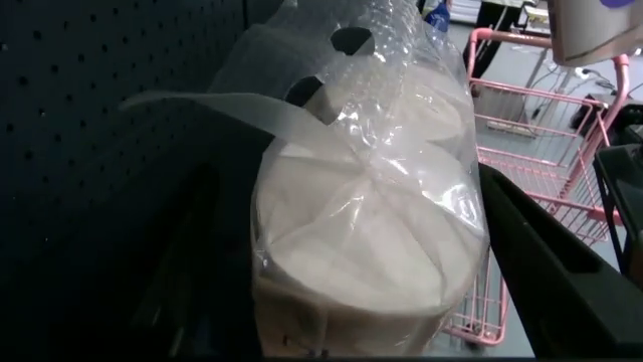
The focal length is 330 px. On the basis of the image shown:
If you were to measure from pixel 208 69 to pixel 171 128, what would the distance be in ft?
0.345

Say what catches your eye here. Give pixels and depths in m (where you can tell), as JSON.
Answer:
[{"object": "toilet-roll pack", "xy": [363, 250]}, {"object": "pink wire cart", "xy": [522, 156]}, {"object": "dark perforated back panel", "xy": [90, 120], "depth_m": 0.317}]

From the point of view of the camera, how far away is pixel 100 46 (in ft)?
1.014

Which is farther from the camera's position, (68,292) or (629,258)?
(629,258)

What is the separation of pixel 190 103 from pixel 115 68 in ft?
0.394

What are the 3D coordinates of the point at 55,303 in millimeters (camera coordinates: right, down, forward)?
(-215, 95, 269)

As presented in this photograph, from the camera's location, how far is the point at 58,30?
0.895 feet

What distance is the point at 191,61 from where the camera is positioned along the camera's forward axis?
0.428 m

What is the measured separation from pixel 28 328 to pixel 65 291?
33 millimetres

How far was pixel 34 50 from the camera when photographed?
26.1 cm

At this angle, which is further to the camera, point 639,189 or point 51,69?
point 639,189

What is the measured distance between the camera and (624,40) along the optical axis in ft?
1.411

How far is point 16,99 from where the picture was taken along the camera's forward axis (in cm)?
25.4

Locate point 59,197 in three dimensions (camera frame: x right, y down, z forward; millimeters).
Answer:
(-237, 10, 301)

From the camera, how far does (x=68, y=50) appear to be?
0.932 feet

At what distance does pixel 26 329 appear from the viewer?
0.824ft
